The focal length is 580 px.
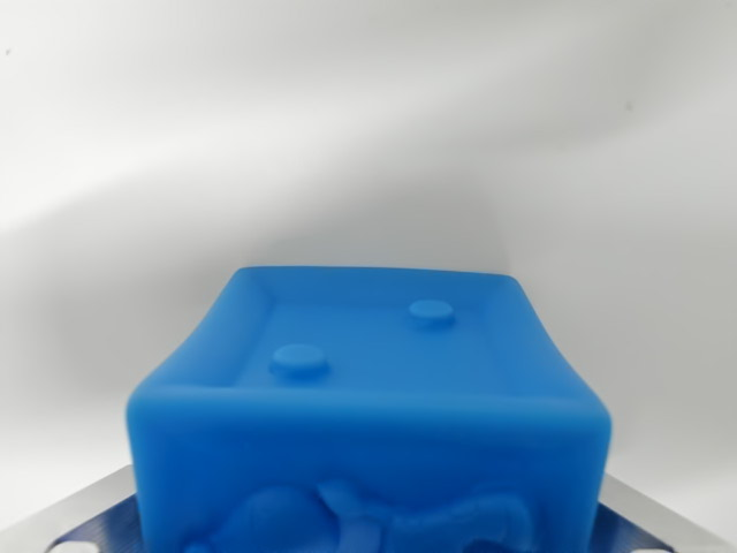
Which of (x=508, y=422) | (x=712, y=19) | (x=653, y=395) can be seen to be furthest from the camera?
(x=653, y=395)

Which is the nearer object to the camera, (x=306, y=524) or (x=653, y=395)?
(x=306, y=524)

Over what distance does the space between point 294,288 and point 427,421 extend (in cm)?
4.3

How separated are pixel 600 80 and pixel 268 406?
7.8 centimetres

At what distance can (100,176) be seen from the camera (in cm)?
10.8

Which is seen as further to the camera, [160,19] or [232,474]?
[160,19]

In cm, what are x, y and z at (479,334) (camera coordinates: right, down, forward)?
(1.6, 0.9, 9.1)

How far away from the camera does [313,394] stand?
71 millimetres

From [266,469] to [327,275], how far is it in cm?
4.5

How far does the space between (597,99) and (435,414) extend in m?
0.066

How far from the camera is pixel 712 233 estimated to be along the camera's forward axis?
0.110 m

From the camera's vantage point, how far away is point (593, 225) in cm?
10.9

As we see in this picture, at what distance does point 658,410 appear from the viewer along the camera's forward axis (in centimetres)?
12.1

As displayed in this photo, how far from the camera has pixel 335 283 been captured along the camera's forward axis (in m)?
0.106

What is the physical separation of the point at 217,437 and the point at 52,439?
0.076 metres

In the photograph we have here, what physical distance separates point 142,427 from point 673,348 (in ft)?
0.324

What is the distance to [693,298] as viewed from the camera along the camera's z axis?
0.114 meters

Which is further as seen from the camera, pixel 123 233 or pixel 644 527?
pixel 123 233

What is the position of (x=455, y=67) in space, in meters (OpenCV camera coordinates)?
(0.013, -0.036, 0.101)

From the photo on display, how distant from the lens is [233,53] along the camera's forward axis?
101 mm

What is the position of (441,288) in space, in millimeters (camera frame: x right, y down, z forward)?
(12, 2, 107)

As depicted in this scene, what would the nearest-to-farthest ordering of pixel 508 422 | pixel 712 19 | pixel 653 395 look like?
pixel 508 422 → pixel 712 19 → pixel 653 395

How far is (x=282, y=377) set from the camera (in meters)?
0.077
